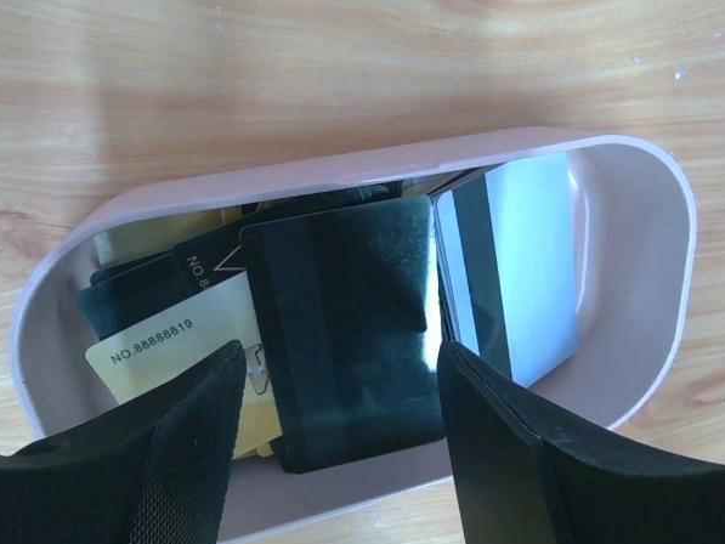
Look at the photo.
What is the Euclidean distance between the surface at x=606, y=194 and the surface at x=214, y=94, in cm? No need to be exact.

About 13 centimeters, straight-line.

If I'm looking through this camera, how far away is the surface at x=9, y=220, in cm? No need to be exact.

14 centimeters or so.

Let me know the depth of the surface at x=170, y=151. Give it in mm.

That's 151 millimeters.

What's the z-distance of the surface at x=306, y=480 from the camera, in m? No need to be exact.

0.16 meters from the camera.

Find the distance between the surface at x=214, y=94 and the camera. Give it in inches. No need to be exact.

6 inches from the camera.

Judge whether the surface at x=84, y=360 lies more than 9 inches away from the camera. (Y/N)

N

